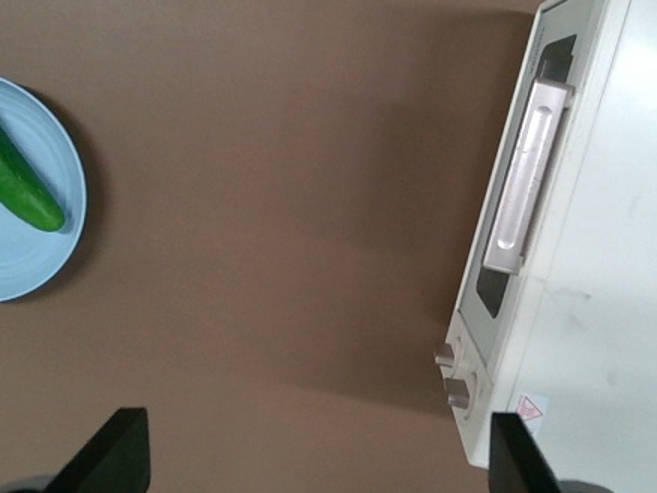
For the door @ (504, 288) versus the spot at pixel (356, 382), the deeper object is the spot at pixel (356, 382).
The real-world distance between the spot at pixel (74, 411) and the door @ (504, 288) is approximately 485 millimeters.
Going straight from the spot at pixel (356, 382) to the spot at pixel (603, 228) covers 340 millimeters.
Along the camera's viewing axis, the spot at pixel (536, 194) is 382 millimeters out.
